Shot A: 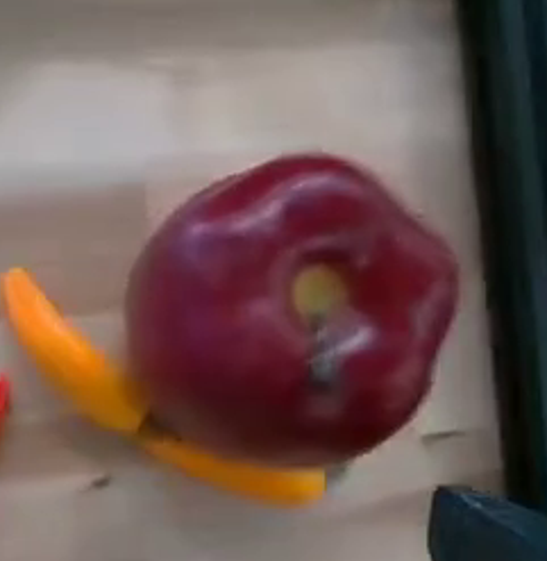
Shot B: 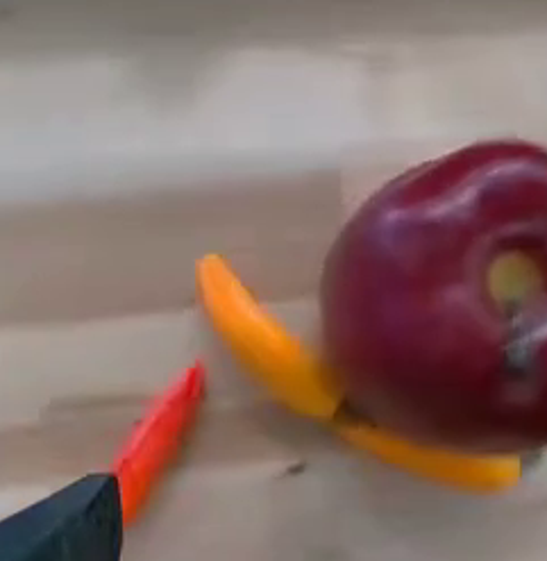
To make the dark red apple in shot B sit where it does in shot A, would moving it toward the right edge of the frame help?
No
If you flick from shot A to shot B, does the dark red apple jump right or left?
Right
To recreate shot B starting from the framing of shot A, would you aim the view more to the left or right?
Left
